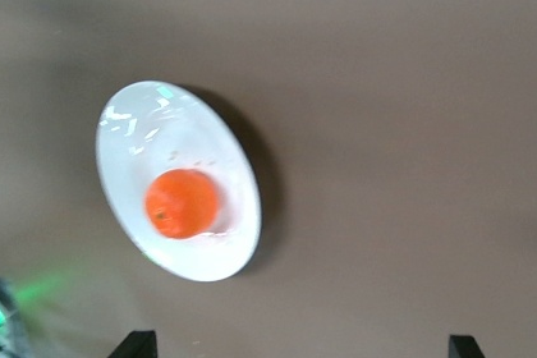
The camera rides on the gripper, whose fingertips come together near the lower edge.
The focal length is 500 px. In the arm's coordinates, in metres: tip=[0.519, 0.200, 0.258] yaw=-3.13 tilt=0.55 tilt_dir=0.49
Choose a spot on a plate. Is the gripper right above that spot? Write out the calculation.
Plate: pixel (164, 132)
Spot straight below the gripper: (485, 134)
Error right in the picture: about -0.335 m
Error up in the picture: about -0.039 m
Picture right, in the arm's axes = (cos(yaw), sin(yaw)) = (cos(-3.13), sin(-3.13)) = (-1.000, -0.012)
Picture up, in the arm's axes = (-sin(yaw), cos(yaw)) = (0.012, -1.000)
Move = error right * picture right + error up * picture up = -0.335 * (-1.000, -0.012) + (-0.039) * (0.012, -1.000) = (0.335, 0.043) m
Target = tip + move = (0.519, 0.200) + (0.335, 0.043) = (0.854, 0.243) m
Distance to move = sqrt(0.335^2 + 0.043^2) = 0.338 m
Lined up (within 0.02 m)? 0.338 >= 0.02, so no
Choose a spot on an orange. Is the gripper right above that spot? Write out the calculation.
Orange: pixel (180, 203)
Spot straight below the gripper: (485, 134)
Error right in the picture: about -0.276 m
Error up in the picture: about -0.093 m
Picture right, in the arm's axes = (cos(yaw), sin(yaw)) = (cos(-3.13), sin(-3.13)) = (-1.000, -0.012)
Picture up, in the arm's axes = (-sin(yaw), cos(yaw)) = (0.012, -1.000)
Move = error right * picture right + error up * picture up = -0.276 * (-1.000, -0.012) + (-0.093) * (0.012, -1.000) = (0.275, 0.096) m
Target = tip + move = (0.519, 0.200) + (0.275, 0.096) = (0.794, 0.296) m
Distance to move = sqrt(0.275^2 + 0.096^2) = 0.291 m
Lined up (within 0.02 m)? 0.291 >= 0.02, so no
